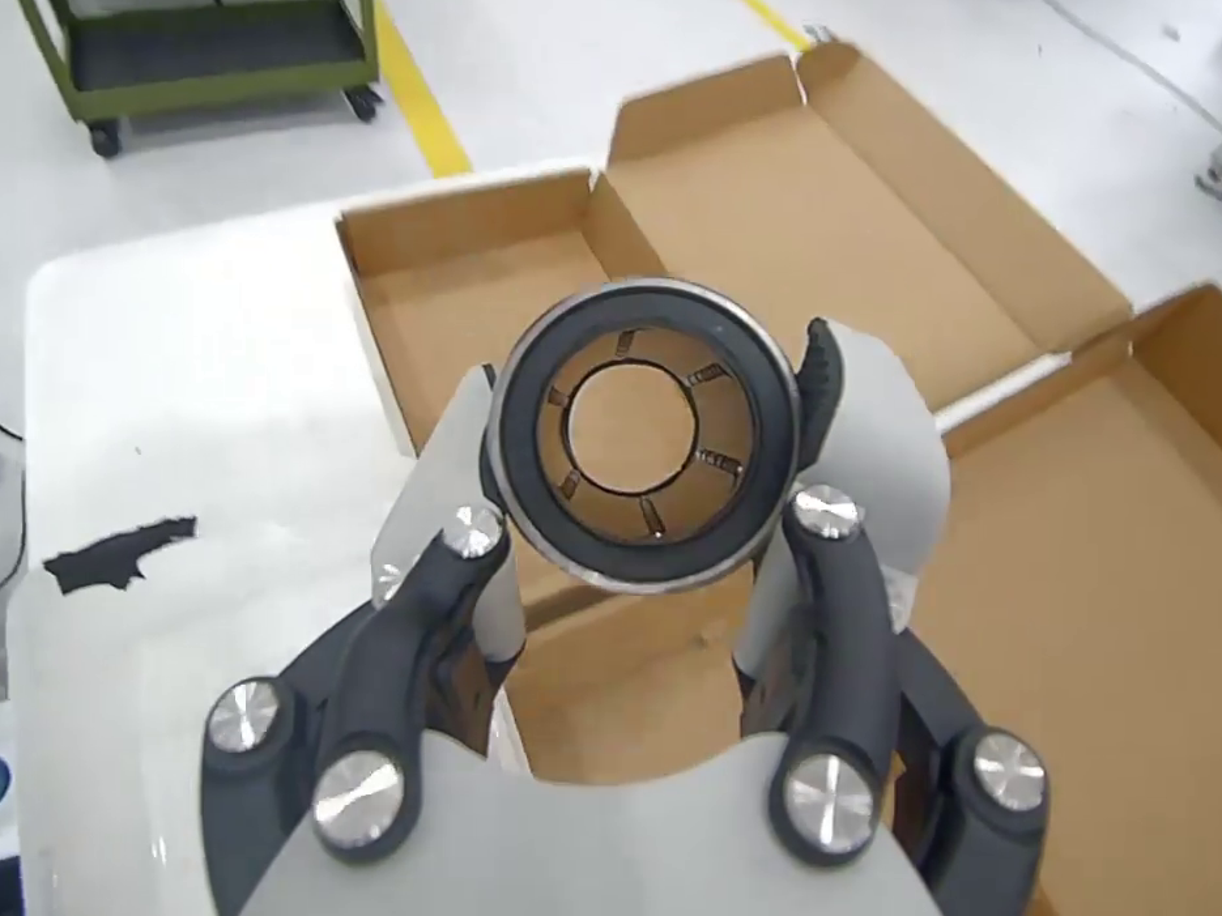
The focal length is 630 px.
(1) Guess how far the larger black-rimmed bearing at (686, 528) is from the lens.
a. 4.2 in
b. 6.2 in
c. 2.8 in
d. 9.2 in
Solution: a
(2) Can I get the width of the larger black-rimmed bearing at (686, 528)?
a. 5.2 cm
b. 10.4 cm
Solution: a
